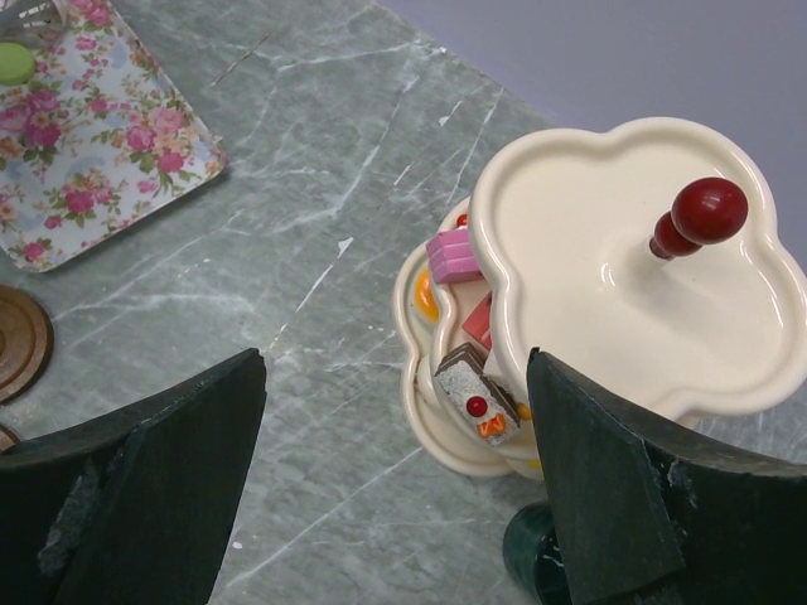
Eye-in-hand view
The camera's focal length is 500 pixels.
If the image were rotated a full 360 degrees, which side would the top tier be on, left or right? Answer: right
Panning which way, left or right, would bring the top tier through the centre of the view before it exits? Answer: right
